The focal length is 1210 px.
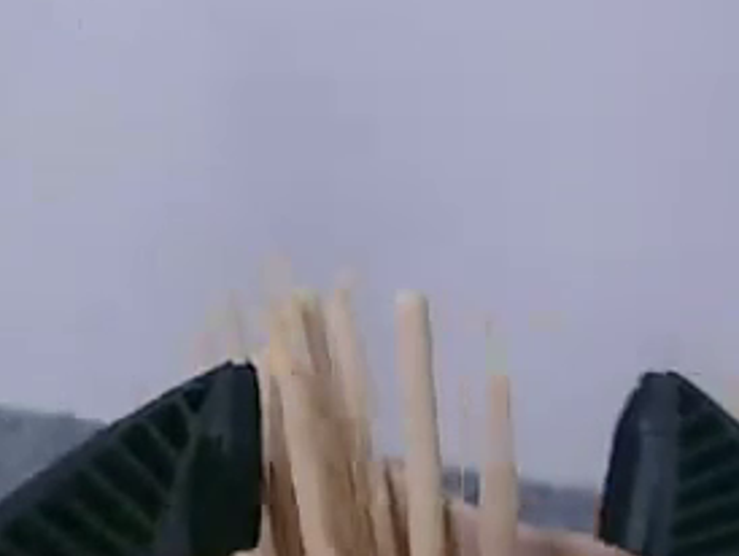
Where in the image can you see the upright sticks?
(341,551)

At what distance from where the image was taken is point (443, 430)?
17.94 inches

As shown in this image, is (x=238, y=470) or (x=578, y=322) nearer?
(x=238, y=470)

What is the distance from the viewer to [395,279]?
0.429 meters

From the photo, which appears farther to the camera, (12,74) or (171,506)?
(12,74)

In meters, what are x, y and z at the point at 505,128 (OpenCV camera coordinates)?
(0.044, -0.049, 0.393)

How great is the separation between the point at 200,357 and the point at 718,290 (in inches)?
7.45

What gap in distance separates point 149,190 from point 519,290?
135mm

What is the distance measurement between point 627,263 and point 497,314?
49 millimetres

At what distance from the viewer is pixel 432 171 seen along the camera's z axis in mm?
406

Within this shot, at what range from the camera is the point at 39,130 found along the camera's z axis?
0.428 meters

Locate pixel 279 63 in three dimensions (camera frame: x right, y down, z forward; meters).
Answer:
(-0.030, -0.071, 0.398)

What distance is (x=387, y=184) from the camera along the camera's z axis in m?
0.411

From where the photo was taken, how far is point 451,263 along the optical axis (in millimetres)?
421

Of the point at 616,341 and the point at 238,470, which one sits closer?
the point at 238,470

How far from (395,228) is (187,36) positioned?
0.315 feet

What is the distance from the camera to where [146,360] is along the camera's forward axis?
1.532ft

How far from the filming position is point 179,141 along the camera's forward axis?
0.419m
